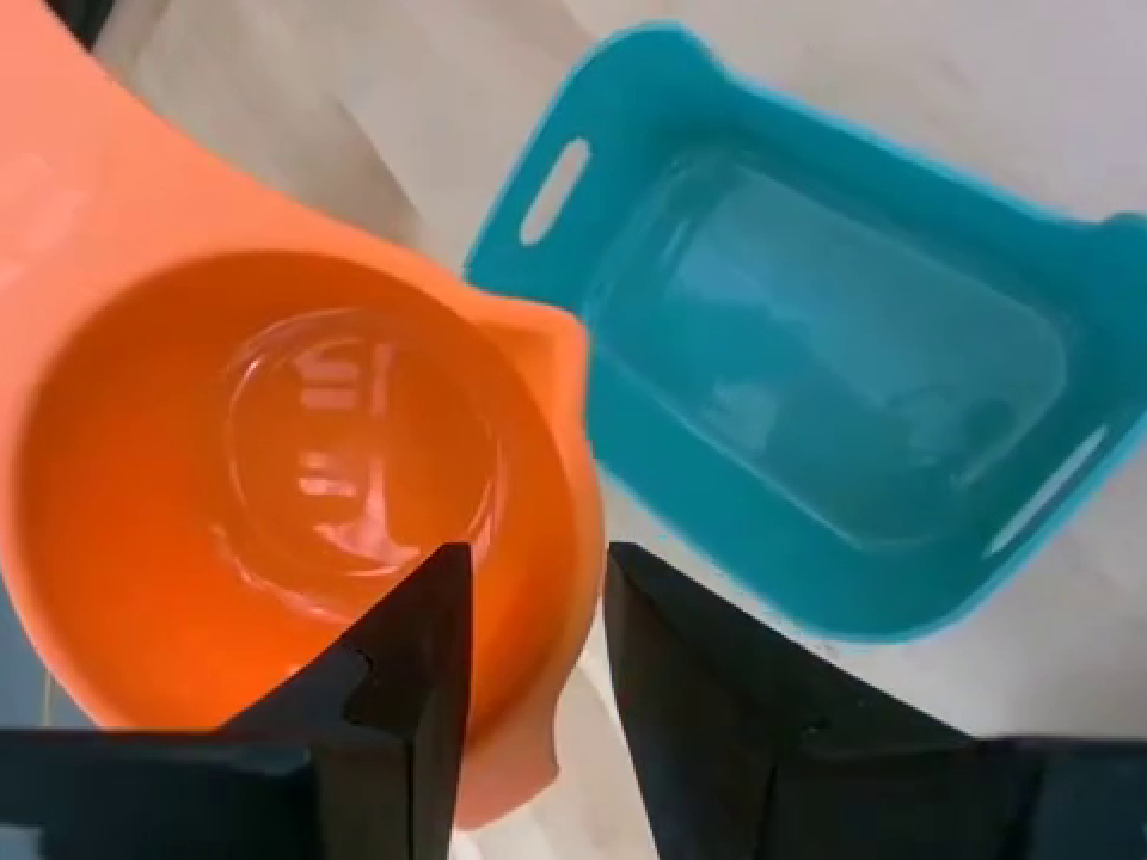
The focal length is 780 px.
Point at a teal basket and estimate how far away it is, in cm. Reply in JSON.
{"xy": [894, 347], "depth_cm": 21.2}
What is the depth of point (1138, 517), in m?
0.18
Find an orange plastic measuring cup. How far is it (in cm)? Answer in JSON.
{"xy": [256, 407], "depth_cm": 12.2}
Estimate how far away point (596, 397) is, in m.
0.24
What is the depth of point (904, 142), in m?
0.21
